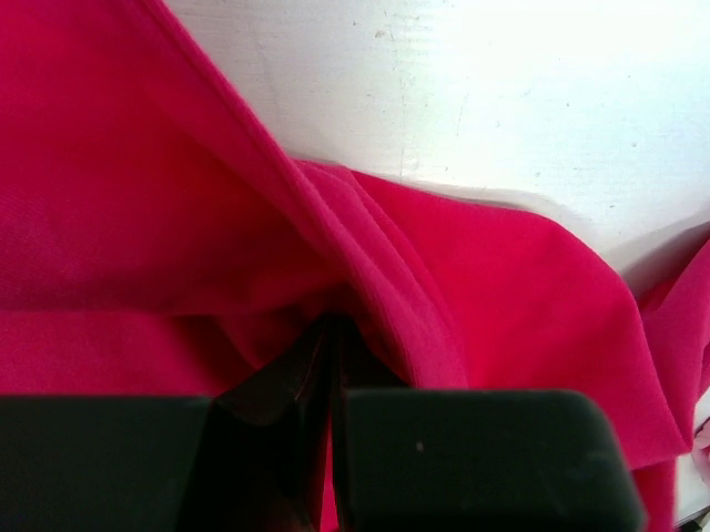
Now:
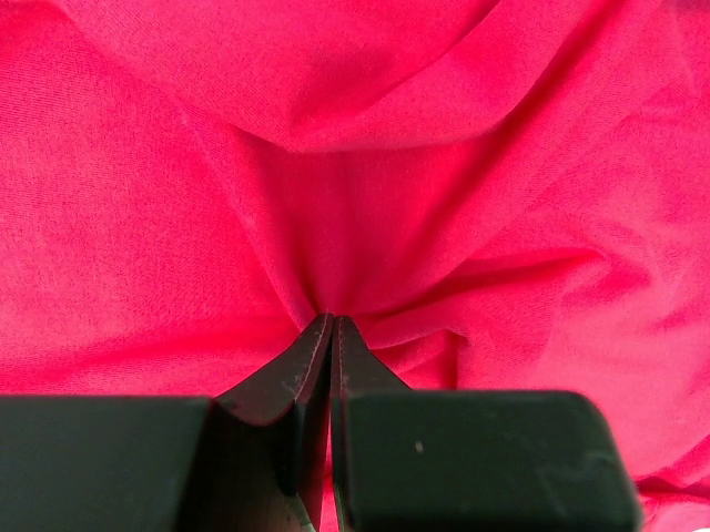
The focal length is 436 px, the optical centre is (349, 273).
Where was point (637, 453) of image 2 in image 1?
hidden
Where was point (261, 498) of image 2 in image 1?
on the gripper
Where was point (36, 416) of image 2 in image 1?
on the gripper
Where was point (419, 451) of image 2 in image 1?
on the gripper
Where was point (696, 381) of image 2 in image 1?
hidden
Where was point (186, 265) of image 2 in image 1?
hidden
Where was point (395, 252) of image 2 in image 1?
hidden
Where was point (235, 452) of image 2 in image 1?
on the gripper
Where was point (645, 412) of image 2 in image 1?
hidden
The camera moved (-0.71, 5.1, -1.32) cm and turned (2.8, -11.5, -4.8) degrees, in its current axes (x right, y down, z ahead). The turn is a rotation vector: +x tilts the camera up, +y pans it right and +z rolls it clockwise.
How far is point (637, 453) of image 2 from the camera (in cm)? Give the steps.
Same point in image 1: hidden, so can't triangulate
Depth ≈ 22.8 cm
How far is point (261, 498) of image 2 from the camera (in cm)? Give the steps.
Same point in image 1: it moves with the camera, so can't triangulate
Depth ≈ 4.7 cm
